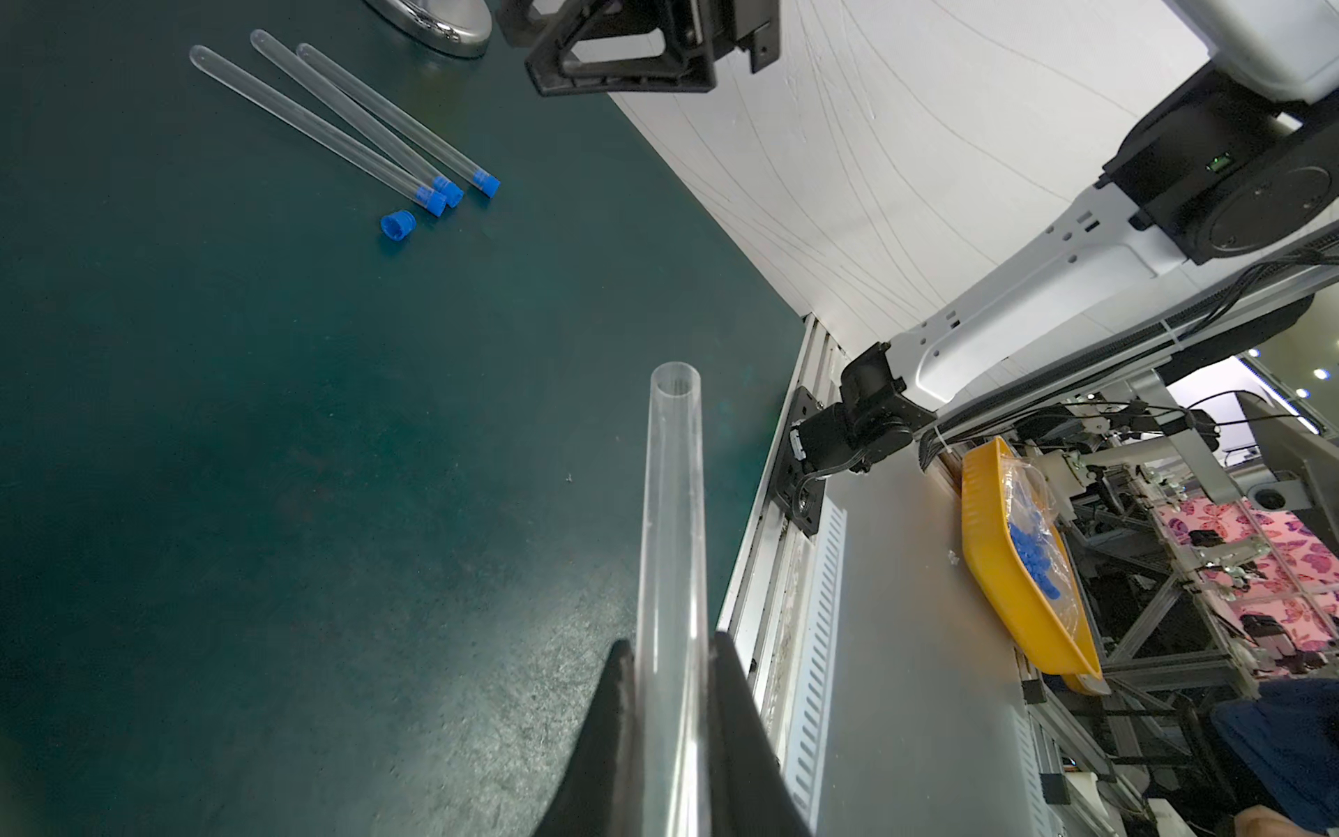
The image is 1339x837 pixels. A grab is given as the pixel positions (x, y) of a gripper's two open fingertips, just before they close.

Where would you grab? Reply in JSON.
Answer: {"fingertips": [[382, 211], [418, 252]]}

